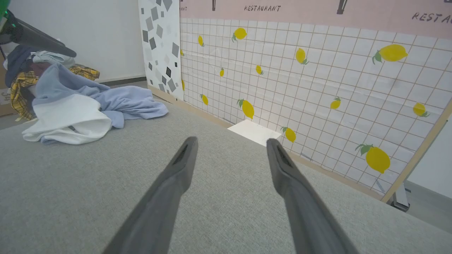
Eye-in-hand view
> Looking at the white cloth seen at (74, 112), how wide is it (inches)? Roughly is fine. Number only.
3
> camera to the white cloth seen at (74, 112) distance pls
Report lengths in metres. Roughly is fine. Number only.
0.30
